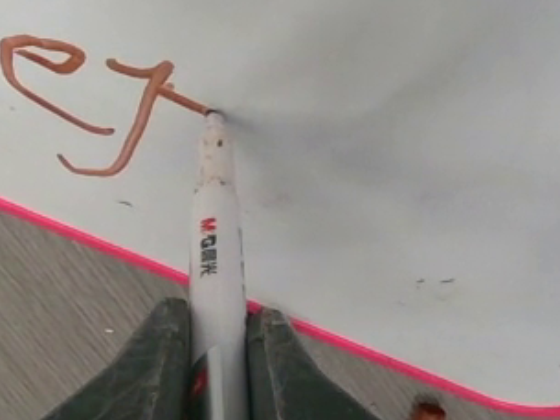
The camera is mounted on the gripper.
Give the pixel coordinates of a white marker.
<212, 237>
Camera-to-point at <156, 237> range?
9.6 inches
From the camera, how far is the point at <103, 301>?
11.3 inches
